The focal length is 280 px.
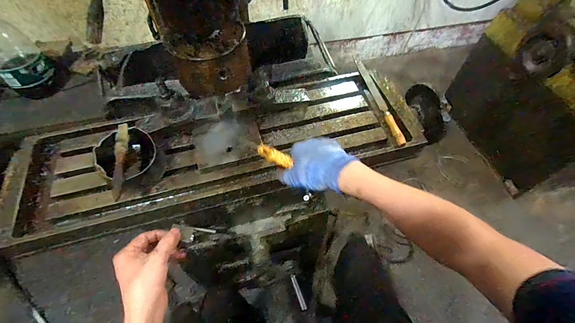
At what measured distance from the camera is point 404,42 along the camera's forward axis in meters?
2.04

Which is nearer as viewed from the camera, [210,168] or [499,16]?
[210,168]

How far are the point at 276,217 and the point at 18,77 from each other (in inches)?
51.36

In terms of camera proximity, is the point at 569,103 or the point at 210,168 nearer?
the point at 210,168

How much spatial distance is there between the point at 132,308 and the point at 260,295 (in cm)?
35.6

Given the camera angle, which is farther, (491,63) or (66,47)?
(491,63)

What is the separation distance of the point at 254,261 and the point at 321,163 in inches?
13.82

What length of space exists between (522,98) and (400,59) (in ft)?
3.75

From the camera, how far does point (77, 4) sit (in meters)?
1.33

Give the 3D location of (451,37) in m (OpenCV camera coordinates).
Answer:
(1.249, -0.944, 2.155)

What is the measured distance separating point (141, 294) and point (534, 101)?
4.666 feet

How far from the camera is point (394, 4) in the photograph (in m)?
1.80

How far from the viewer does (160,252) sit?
0.37 m

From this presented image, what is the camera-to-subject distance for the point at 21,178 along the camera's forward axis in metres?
0.54

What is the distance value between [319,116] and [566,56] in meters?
0.87

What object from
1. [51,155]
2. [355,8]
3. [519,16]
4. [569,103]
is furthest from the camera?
[355,8]

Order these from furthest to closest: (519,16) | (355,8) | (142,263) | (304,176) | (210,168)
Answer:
(355,8) > (519,16) > (210,168) > (304,176) > (142,263)

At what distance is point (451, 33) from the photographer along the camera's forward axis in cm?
212.1

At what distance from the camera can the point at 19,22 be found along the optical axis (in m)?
1.38

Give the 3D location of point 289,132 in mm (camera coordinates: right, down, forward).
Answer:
(3, -60, 592)

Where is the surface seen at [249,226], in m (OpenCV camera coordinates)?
(-0.088, 0.151, 0.657)

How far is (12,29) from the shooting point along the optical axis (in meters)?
1.17

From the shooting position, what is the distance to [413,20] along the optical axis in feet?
6.27
